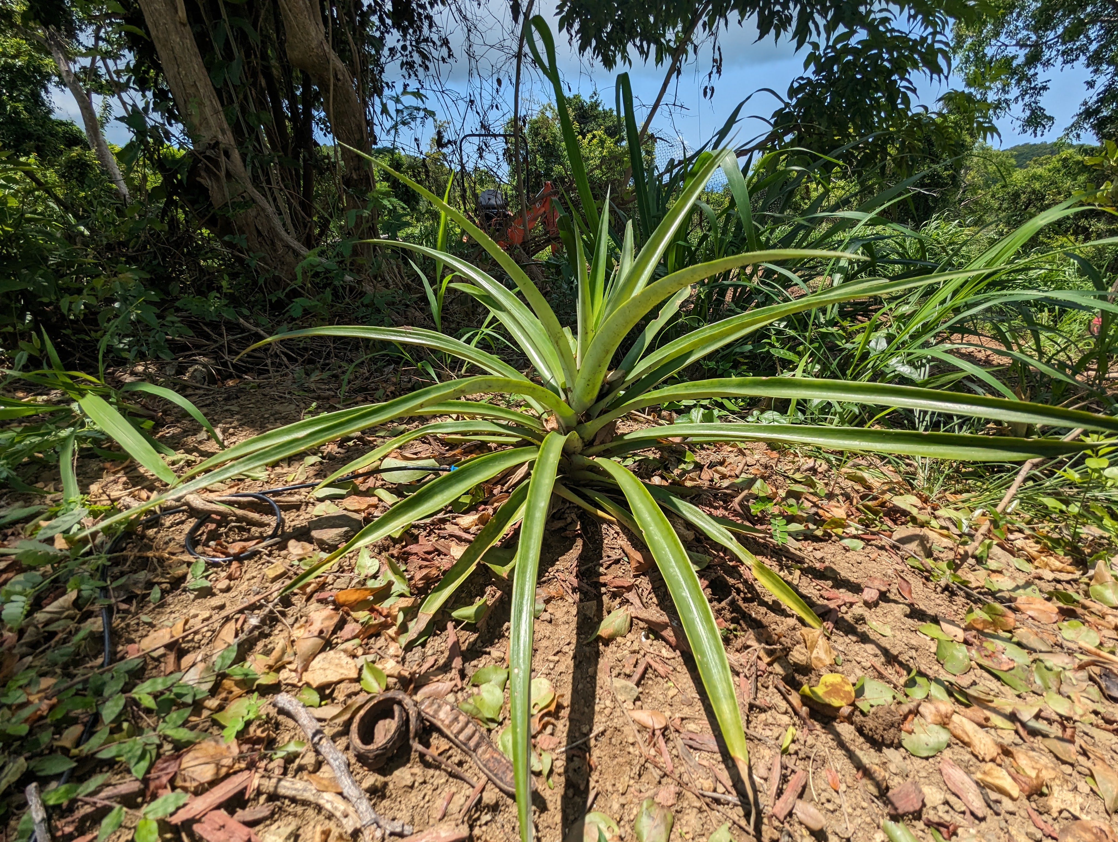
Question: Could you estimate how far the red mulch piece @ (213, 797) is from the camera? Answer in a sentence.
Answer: The depth is 41.3 centimetres.

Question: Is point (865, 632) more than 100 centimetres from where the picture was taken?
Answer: no

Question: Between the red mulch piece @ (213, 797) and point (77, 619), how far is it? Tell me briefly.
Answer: About 23.6 centimetres, straight-line.

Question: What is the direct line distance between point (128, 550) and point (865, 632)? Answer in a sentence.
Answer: The distance is about 76.1 centimetres.

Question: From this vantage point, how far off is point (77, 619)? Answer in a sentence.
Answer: It's 51.7 centimetres away.

